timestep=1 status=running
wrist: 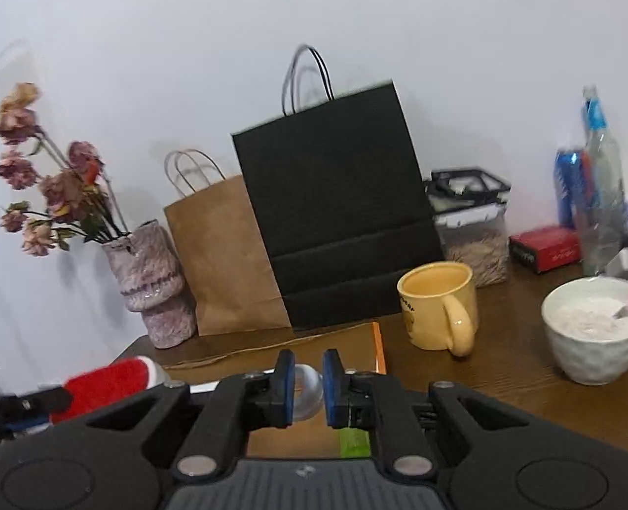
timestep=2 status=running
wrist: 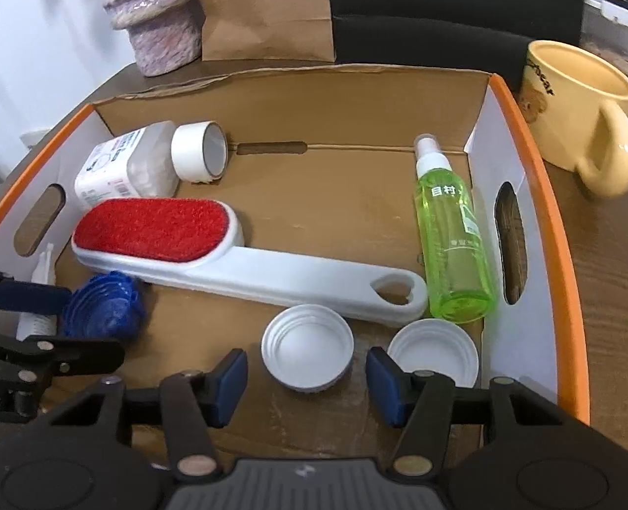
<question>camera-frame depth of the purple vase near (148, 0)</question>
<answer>35.9 cm or so.</answer>
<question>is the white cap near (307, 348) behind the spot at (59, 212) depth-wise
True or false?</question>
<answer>False.</answer>
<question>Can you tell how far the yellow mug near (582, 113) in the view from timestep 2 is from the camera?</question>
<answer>It's 18.8 cm away.</answer>
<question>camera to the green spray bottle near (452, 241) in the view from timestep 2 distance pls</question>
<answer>About 17.2 cm from the camera.</answer>
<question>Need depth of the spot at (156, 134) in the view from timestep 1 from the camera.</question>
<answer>I'd say 64.7 cm.</answer>
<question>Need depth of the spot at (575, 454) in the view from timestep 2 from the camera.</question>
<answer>4.9 cm, roughly.</answer>
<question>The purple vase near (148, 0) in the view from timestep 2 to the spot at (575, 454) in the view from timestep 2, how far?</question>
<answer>That's roughly 55.3 cm.</answer>
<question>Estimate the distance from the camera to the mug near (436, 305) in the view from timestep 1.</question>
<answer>Roughly 39.1 cm.</answer>
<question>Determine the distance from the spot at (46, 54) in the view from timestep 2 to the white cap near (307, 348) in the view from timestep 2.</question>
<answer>I get 94.6 cm.</answer>
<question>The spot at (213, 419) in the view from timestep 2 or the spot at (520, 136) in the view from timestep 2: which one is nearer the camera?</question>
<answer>It looks like the spot at (213, 419) in the view from timestep 2 is nearer.</answer>
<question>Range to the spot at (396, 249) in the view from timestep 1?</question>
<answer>I'd estimate 51.3 cm.</answer>
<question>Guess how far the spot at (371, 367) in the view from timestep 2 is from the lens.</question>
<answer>It's 11.8 cm away.</answer>
